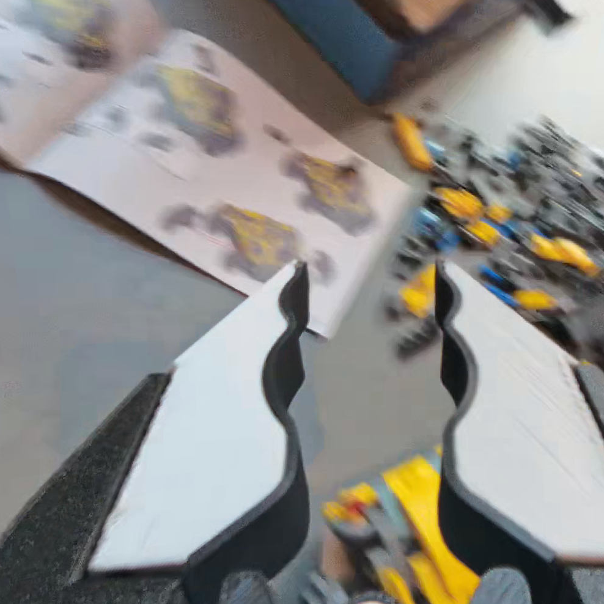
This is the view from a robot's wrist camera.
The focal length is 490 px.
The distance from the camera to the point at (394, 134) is thirty-four centimetres.
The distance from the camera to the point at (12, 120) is twenty-eight centimetres.
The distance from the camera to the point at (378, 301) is thirty centimetres.
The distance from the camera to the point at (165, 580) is six centimetres.
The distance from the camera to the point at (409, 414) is twenty-seven centimetres.
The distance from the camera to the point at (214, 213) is twenty-nine centimetres.
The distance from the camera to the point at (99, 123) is twenty-nine centimetres.
